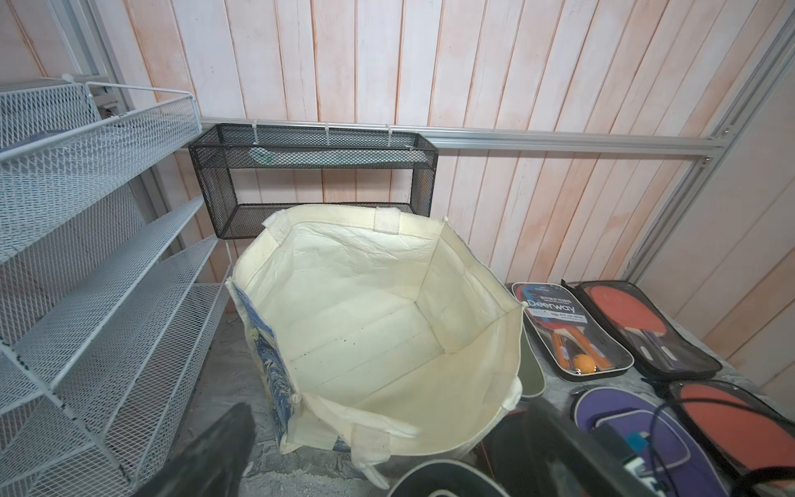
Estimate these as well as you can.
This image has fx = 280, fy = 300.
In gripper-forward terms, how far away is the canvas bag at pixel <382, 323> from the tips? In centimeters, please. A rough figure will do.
Around 33 centimeters to go.
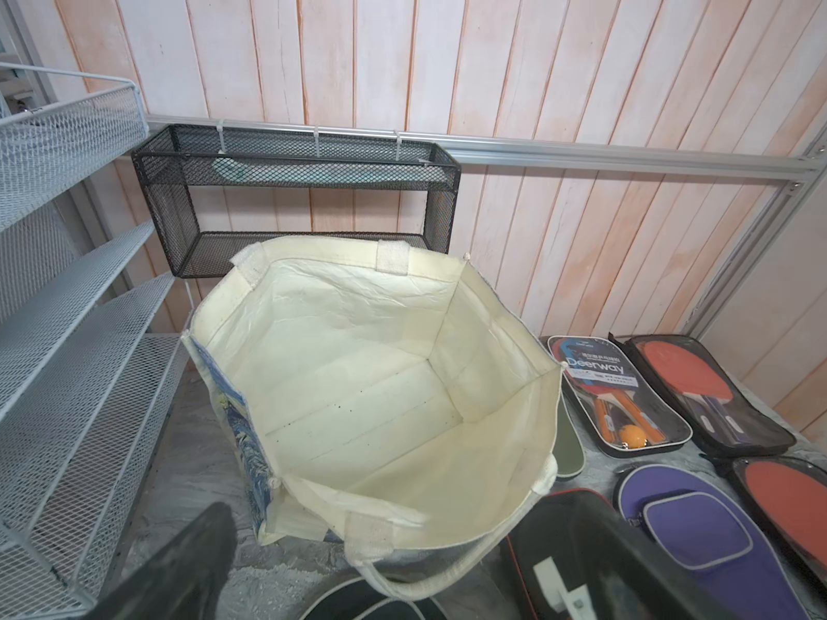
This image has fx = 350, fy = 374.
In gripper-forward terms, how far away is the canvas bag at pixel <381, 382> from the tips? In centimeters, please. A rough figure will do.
Around 34 centimeters to go.
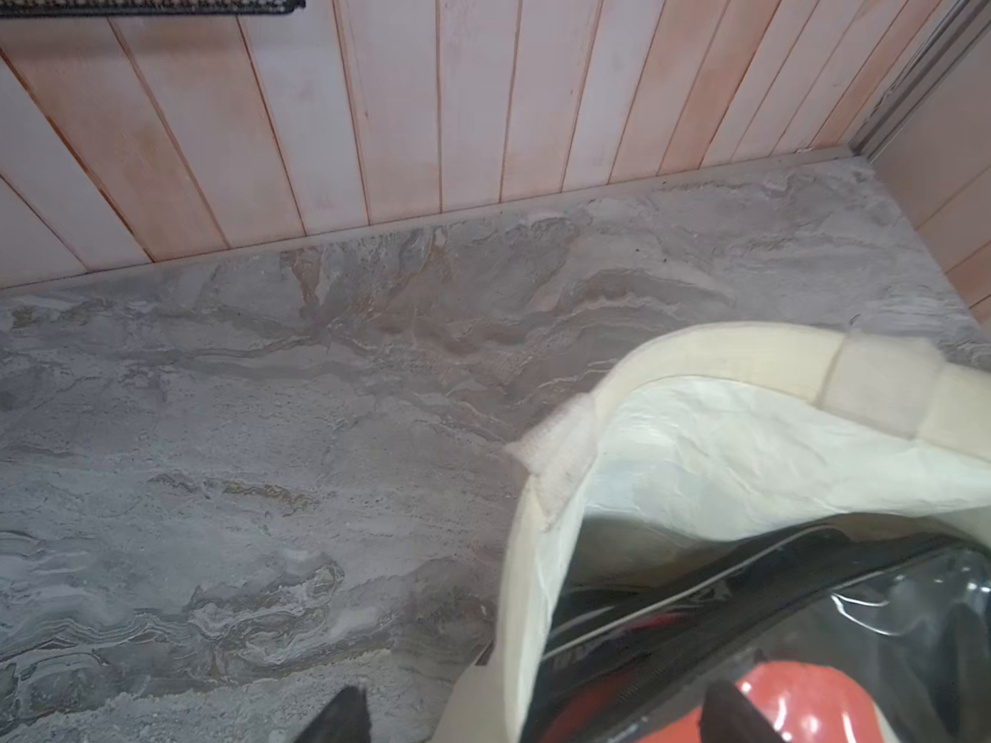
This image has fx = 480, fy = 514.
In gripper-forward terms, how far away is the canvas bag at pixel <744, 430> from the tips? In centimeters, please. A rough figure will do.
Around 13 centimeters to go.
